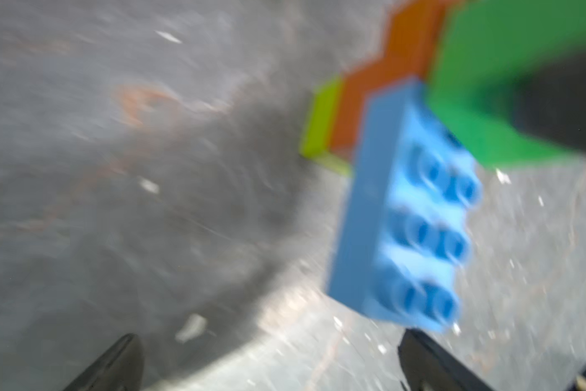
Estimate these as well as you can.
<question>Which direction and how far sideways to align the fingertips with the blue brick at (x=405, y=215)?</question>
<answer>Right 1.5 inches.</answer>
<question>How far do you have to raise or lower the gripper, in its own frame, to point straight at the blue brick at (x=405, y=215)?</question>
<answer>Up 1.9 inches.</answer>
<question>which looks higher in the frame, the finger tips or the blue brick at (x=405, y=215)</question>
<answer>The blue brick at (x=405, y=215).</answer>
